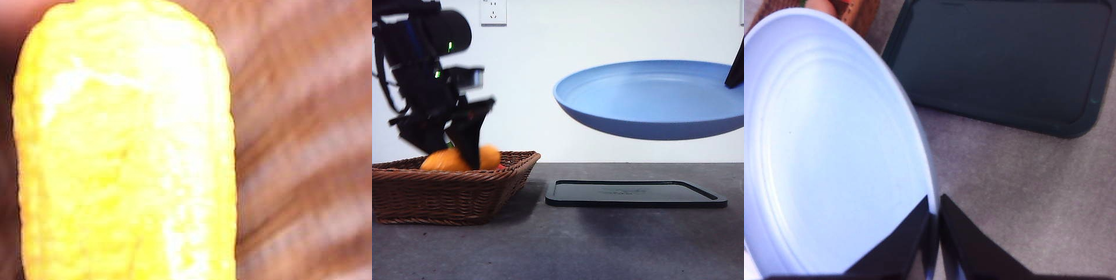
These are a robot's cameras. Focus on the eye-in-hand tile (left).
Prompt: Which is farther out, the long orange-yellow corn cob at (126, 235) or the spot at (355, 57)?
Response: The spot at (355, 57)

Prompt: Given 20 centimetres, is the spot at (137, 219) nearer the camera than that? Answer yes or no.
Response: Yes

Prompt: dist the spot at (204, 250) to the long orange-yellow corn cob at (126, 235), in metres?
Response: 0.015 metres

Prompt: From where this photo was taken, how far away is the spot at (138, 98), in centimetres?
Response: 9.0 centimetres

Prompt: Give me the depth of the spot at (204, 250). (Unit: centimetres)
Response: 9.2 centimetres

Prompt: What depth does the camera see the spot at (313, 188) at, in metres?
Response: 0.167 metres

